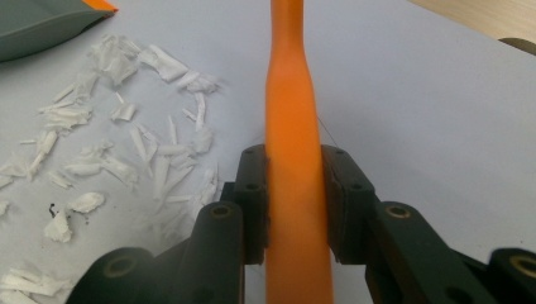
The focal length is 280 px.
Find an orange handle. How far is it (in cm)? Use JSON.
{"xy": [298, 267], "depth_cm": 7.7}
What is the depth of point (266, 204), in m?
0.079
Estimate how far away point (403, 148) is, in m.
0.178
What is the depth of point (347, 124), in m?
0.188
